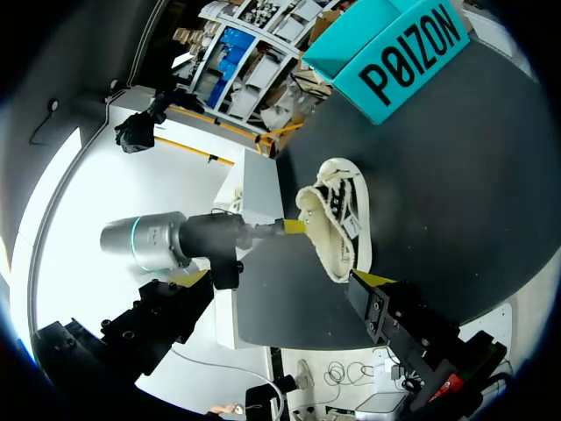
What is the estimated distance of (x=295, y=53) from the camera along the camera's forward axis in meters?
1.530

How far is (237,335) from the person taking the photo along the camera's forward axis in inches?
40.68

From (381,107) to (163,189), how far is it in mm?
1874

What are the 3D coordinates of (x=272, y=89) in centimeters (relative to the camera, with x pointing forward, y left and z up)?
(225.4, 14.0, 170.6)

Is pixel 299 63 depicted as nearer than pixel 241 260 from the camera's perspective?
No

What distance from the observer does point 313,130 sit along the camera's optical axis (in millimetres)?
562

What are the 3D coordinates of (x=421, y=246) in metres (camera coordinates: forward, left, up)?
(0.222, -0.215, -0.058)

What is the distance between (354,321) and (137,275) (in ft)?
1.343

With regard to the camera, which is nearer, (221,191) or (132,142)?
(221,191)

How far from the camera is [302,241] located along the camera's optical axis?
471 mm

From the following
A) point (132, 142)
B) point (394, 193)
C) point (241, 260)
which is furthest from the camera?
point (132, 142)

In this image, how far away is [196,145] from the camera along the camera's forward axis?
206.2 cm

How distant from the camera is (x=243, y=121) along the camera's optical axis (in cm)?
230.0

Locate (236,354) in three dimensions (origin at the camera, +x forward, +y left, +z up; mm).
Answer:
(1274, 422, -1351)

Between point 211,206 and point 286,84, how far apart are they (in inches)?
70.98

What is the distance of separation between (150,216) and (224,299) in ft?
3.992

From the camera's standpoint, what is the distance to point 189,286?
3.35 inches

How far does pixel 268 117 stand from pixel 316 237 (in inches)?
98.72

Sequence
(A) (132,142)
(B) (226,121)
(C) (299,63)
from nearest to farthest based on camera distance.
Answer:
(A) (132,142) → (C) (299,63) → (B) (226,121)

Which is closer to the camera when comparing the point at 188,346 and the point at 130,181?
the point at 188,346

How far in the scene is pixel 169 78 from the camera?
2004 mm

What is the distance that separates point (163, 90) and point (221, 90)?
2.926 ft

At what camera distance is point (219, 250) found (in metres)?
0.246
